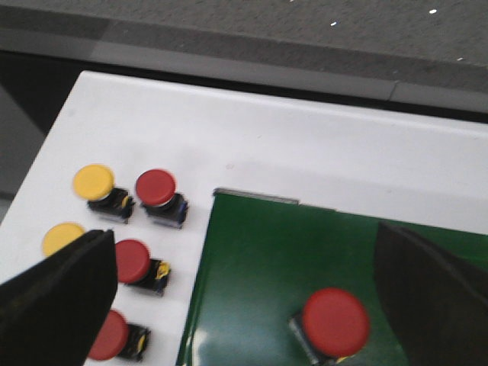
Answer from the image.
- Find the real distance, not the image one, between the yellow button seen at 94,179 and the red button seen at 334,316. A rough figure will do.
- 0.24 meters.
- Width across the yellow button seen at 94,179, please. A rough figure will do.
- 0.04 meters.
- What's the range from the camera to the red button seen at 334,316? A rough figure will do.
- 0.22 meters.
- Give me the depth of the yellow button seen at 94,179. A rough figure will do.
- 0.35 meters.
